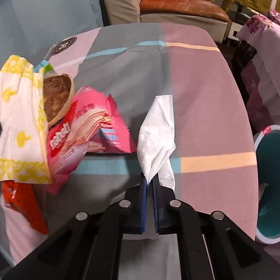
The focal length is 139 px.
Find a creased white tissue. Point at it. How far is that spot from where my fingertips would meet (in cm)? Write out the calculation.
Where the fingertips would meet: at (150, 180), depth ≈ 12.9 cm
Creased white tissue: at (158, 137), depth ≈ 11.8 cm
Forward = object depth - fingertip depth = 11.8 - 12.9 = -1.1 cm
Right of the fingertips ≈ 0.7 cm
Down from the fingertips ≈ -4.1 cm
Straight-line distance = √(forward² + right² + down²) = √((-1.1)² + 0.7² + (-4.1)²) = 4.3 cm
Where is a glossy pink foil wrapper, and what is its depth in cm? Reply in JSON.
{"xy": [83, 134], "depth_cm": 10.7}
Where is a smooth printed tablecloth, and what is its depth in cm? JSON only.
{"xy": [195, 87], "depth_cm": 16.2}
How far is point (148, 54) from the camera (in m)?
0.19
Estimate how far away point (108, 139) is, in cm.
11.4
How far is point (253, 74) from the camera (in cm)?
42.6
